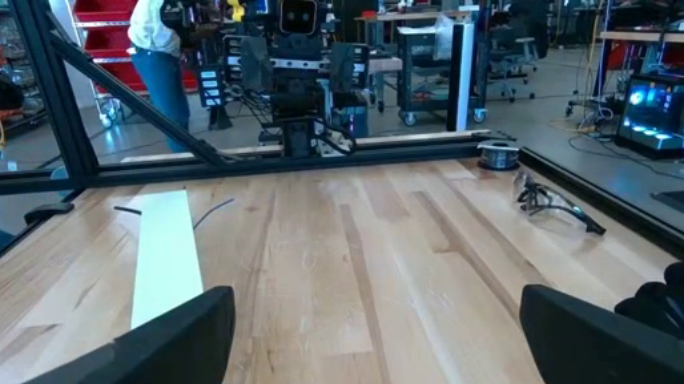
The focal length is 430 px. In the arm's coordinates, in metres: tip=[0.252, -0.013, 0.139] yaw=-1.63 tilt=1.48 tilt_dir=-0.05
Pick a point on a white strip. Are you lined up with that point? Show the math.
White strip: at (169, 279)
Where the gripper would land, going straight down: below the picture
Offset right in the picture ≈ -0.151 m
Offset up in the picture ≈ 0.194 m
Picture right, in the arm's axes = (cos(yaw), sin(yaw)) = (cos(-1.63), sin(-1.63)) = (-0.059, -0.998)
Picture up, in the arm's axes = (-sin(yaw), cos(yaw)) = (0.998, -0.059)
Move = offset right · picture right + offset up · picture up = -0.151 · (-0.059, -0.998) + 0.194 · (0.998, -0.059) = (0.203, 0.139) m
Goal = tip + move = (0.252, -0.013) + (0.203, 0.139) = (0.455, 0.126) m
Length of the move = √(0.203² + 0.139²) = 0.246 m
Lined up (within 0.02 m)? 0.246 ≥ 0.02, so no
